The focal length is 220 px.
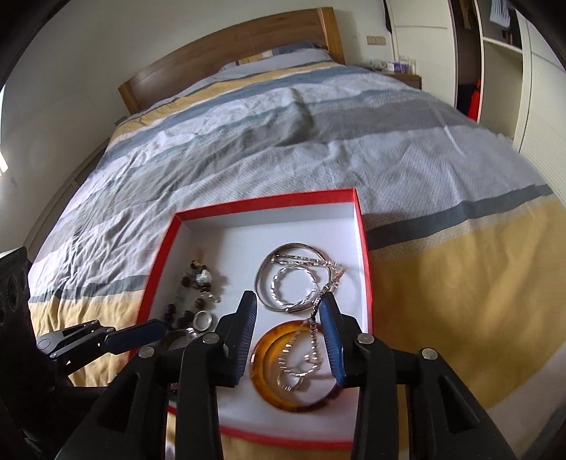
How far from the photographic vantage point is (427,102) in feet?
1.158

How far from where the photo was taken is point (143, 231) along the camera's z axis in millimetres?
304

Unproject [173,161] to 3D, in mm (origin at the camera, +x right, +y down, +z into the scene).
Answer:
(-277, -192, 449)

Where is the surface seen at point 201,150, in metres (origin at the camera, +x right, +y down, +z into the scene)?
(-0.194, -0.204, 0.432)

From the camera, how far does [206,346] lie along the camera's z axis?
0.233 feet

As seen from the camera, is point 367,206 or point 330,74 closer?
point 367,206

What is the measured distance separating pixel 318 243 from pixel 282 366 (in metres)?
0.116

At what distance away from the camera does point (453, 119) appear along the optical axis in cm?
29.3

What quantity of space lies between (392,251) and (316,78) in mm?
869

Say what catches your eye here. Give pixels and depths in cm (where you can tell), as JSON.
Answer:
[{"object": "wooden headboard", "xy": [230, 46]}, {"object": "beaded bracelet", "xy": [198, 280]}, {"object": "striped bed cover", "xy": [318, 123], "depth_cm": 37.0}, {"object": "silver bangle", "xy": [262, 280]}, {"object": "amber bangle", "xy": [268, 385]}, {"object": "silver chain", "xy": [315, 340]}]

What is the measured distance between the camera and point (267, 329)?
0.172 meters

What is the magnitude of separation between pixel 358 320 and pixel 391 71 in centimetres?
179.2

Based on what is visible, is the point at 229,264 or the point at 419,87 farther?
the point at 419,87

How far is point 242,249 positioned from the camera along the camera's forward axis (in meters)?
0.226

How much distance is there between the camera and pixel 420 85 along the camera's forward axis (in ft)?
3.518

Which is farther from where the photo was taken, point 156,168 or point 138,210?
point 156,168

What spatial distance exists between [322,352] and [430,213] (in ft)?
0.556

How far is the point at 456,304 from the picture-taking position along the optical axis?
0.133m
